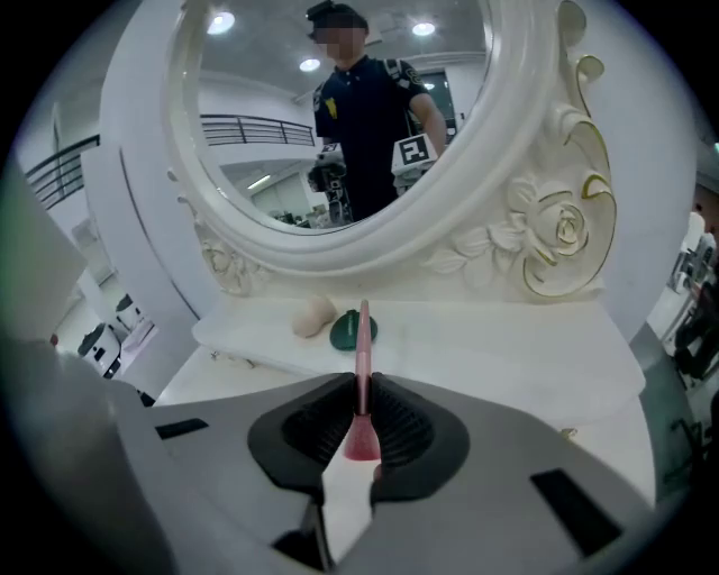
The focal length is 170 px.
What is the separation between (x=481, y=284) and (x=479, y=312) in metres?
0.033

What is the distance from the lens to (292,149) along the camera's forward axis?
3.067 m

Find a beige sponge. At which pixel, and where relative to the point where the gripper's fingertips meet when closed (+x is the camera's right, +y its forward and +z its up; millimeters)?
(315, 315), offset (-51, 85, 24)

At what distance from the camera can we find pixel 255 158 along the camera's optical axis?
99.83 inches

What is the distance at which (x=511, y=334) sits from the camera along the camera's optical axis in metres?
0.137

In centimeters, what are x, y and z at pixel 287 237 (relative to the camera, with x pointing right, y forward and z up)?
(-10.8, 21.7, 7.3)

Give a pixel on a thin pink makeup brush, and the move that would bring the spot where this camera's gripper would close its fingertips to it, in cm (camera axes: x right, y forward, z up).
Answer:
(361,343), offset (0.4, 2.0, 1.2)

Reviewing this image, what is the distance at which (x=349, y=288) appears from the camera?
0.231 meters

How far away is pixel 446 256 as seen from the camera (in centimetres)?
16.0

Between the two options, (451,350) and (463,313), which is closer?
(451,350)

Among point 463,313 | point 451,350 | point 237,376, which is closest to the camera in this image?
point 451,350

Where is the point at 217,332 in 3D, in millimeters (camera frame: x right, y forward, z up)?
(-277, 255, -80)

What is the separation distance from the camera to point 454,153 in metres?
0.101

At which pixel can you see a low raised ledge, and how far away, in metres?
(507, 349), 0.126 metres

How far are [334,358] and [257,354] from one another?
0.113m

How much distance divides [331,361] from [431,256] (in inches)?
5.84

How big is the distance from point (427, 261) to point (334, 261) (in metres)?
0.102

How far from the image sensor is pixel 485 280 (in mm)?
159

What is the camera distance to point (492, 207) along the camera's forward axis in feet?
0.386

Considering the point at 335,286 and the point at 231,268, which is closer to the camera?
the point at 335,286
